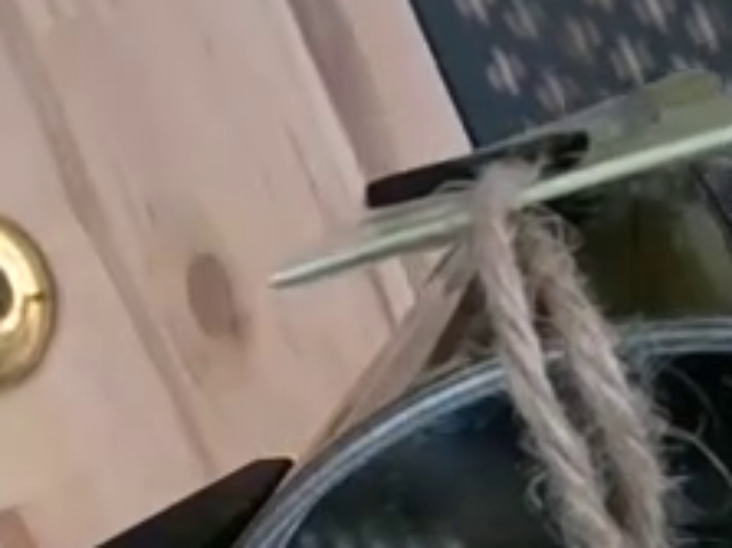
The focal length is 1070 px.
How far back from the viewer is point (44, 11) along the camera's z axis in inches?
15.66

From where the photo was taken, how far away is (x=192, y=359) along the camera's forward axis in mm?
385

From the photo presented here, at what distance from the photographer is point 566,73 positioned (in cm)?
21.0

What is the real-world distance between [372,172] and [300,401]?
82 mm

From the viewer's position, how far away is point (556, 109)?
211 millimetres

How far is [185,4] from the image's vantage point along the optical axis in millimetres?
382

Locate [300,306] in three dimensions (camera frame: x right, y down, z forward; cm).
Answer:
(-2.0, 1.2, 37.2)

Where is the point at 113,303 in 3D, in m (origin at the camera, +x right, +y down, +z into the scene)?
(-0.084, 0.011, 0.393)

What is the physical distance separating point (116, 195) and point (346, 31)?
0.323 feet

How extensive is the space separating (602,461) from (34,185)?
358 millimetres

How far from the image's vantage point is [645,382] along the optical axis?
0.228 ft

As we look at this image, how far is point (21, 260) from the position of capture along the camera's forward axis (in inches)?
15.64

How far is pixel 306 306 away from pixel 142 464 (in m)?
0.082

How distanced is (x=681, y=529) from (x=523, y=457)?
0.041 feet

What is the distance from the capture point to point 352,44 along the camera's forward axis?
0.365 meters

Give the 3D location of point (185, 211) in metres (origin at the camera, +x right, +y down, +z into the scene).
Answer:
(-0.059, -0.021, 0.384)

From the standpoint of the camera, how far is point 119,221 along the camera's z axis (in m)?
0.392
